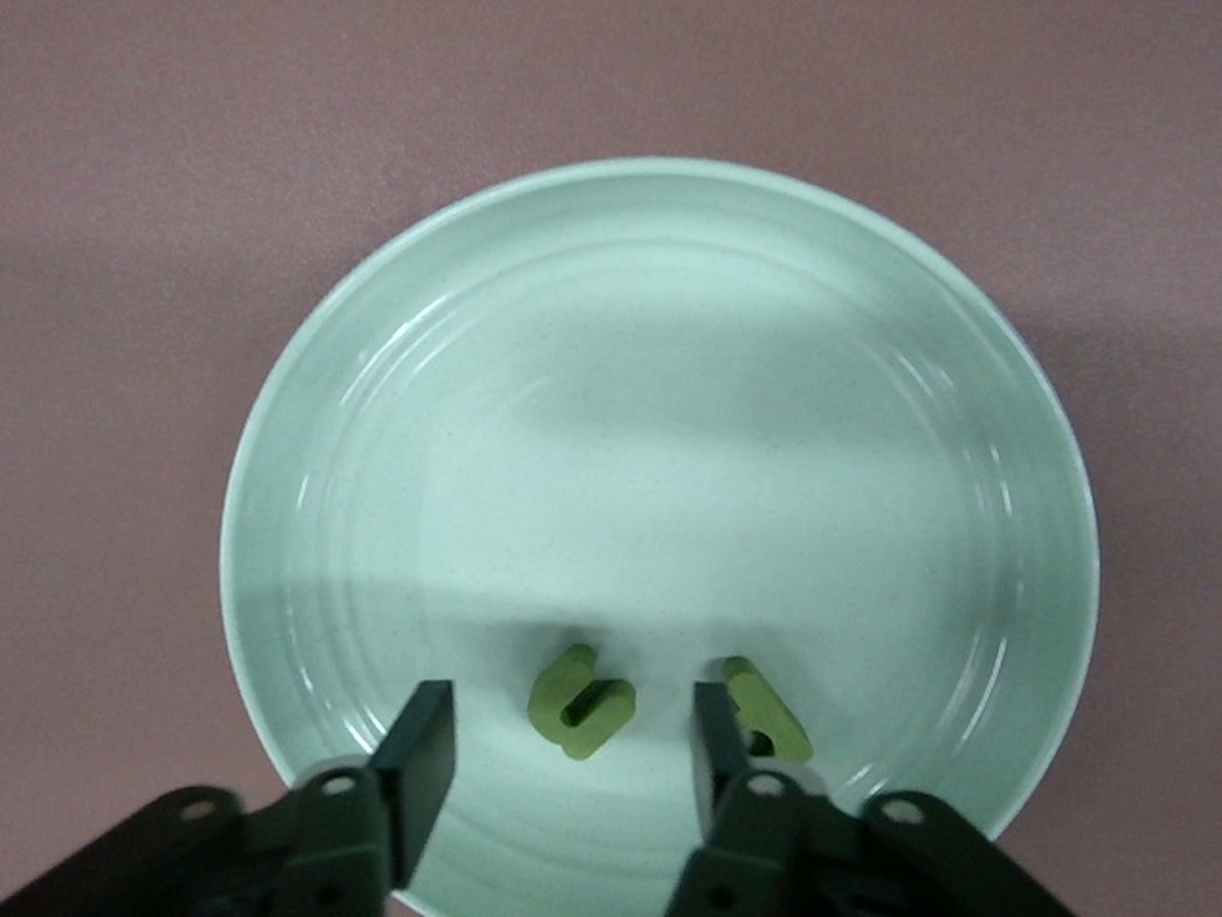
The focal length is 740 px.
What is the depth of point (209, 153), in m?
0.18
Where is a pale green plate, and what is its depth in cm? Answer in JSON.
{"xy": [676, 415], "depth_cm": 18.2}
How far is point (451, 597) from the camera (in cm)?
19.5
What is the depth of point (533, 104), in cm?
17.2
